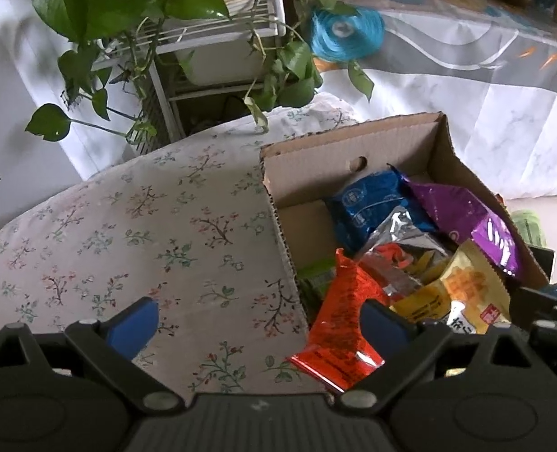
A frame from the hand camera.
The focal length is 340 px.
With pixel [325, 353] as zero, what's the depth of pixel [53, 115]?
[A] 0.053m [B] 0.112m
B
